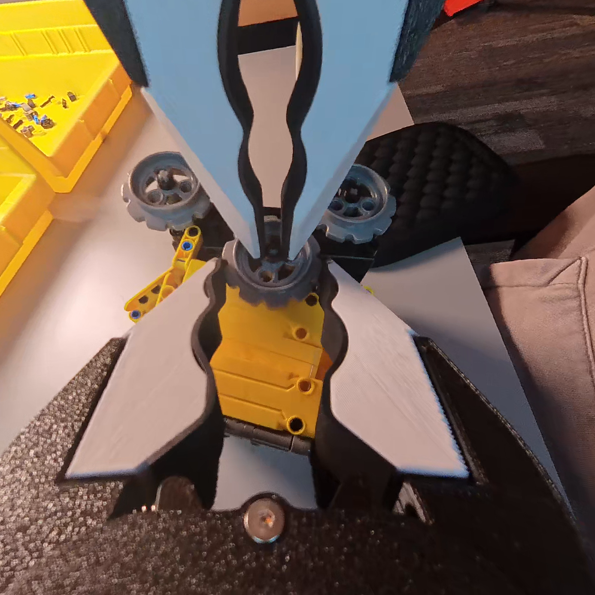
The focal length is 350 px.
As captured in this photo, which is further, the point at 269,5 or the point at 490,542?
the point at 269,5

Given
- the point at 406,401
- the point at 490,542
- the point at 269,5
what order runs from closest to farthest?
the point at 490,542, the point at 406,401, the point at 269,5

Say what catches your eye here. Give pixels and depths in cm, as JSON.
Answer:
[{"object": "yellow model", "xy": [266, 371], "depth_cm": 14.7}, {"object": "table", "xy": [438, 299], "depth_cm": 26.5}]

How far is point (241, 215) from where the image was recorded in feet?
0.35

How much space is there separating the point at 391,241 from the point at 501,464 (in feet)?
0.73

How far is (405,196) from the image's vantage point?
0.29 m

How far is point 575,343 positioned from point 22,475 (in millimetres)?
282

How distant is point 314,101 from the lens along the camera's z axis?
8.7cm

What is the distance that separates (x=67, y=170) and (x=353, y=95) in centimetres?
35.5

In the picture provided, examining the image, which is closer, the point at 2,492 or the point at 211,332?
the point at 2,492

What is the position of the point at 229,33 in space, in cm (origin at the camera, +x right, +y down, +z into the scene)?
(-1.7, -6.3, 8.2)

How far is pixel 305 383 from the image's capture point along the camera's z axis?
146 millimetres

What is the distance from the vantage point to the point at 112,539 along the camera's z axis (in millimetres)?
48

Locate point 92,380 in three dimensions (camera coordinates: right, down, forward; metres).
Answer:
(-0.048, 0.019, 0.077)

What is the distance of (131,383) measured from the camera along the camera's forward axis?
77 mm

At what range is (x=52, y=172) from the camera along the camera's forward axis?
0.33 metres

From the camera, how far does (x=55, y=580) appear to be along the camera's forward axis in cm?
4.3
